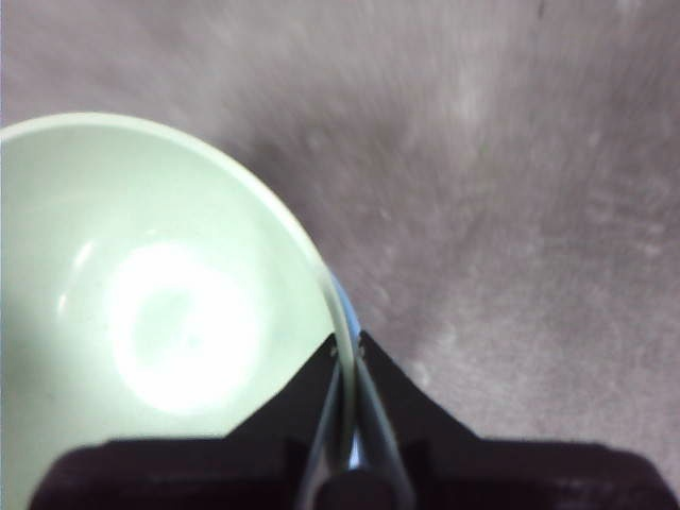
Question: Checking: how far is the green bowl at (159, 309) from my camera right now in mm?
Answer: 175 mm

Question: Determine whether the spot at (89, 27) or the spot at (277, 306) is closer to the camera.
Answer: The spot at (277, 306)

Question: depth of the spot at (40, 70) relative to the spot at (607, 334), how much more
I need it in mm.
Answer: 59 mm

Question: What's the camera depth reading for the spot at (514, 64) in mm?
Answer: 223 mm

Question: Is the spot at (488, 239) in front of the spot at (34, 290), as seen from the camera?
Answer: No

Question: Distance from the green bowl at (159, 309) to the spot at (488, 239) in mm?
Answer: 139 mm

